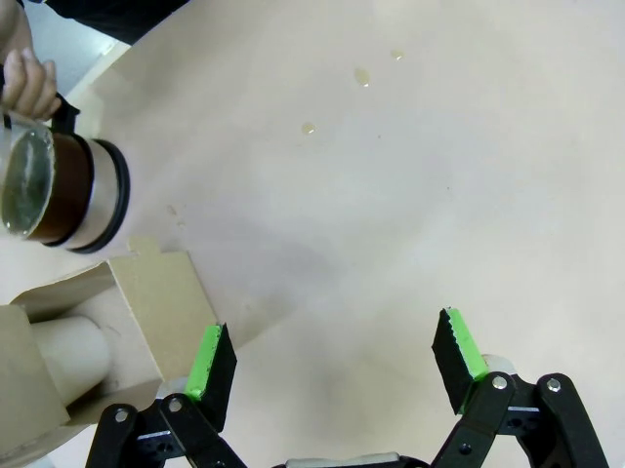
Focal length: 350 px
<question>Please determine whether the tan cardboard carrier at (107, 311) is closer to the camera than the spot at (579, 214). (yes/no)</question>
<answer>no</answer>
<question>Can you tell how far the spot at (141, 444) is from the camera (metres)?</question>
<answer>approx. 0.080 m</answer>
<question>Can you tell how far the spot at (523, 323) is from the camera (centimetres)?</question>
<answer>approx. 21.5 cm</answer>
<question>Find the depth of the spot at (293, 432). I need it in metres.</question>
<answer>approx. 0.233 m</answer>
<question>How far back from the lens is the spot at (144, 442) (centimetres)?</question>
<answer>approx. 8.1 cm</answer>
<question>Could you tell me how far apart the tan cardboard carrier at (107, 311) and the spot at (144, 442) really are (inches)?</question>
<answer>approx. 8.5 in</answer>
